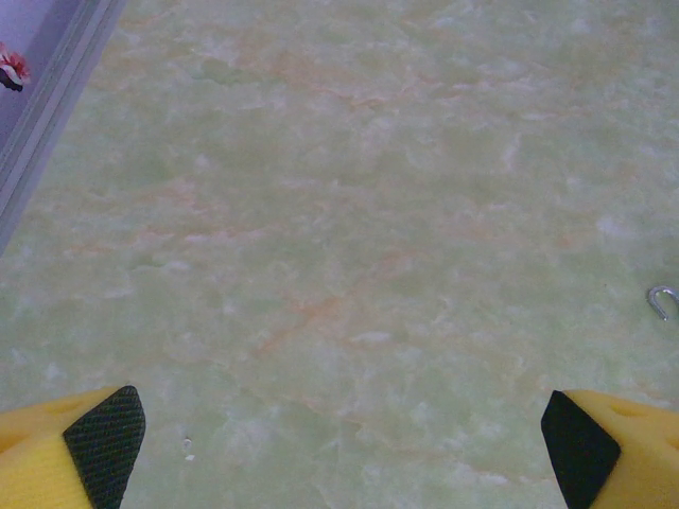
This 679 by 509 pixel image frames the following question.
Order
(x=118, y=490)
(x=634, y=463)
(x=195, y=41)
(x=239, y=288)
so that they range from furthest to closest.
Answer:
(x=195, y=41)
(x=239, y=288)
(x=118, y=490)
(x=634, y=463)

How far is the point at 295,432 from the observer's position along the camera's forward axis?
28.7cm

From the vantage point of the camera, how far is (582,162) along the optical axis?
0.362 meters

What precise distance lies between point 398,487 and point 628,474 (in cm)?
23.5

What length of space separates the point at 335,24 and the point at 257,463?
396mm

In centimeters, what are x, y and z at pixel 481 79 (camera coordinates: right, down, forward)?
(13.4, -16.6, 39.2)

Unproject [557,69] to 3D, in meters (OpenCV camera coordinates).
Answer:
(0.209, -0.178, 0.397)

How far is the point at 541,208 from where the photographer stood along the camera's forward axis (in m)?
0.347

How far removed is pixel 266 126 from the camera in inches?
14.61

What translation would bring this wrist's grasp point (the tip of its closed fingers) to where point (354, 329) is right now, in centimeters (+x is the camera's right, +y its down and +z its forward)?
(1.0, 2.6, 21.6)

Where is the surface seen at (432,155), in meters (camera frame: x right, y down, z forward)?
(0.081, -0.086, 0.363)

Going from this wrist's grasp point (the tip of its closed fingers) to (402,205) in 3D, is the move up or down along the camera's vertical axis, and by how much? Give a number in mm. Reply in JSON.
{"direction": "up", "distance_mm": 70}

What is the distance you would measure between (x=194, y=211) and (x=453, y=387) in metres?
0.244

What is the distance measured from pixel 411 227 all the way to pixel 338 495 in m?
0.202

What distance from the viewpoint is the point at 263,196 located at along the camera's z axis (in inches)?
13.67

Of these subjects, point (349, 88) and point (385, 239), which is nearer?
point (385, 239)

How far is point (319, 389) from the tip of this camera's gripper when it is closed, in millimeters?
213

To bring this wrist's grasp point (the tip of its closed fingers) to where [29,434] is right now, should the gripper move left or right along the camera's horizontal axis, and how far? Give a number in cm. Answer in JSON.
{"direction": "left", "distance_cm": 5.3}

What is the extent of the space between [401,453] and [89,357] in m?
0.233

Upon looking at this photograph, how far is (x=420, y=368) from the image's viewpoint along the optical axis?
302 mm

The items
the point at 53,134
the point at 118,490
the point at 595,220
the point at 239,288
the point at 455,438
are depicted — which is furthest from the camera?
the point at 53,134

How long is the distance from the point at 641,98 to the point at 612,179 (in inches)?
3.88

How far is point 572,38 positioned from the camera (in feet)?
1.345

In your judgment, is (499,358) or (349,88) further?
(349,88)

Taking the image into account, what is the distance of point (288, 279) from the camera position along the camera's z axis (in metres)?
0.324

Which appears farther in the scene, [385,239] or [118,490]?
[385,239]

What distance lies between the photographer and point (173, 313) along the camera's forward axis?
31.4cm
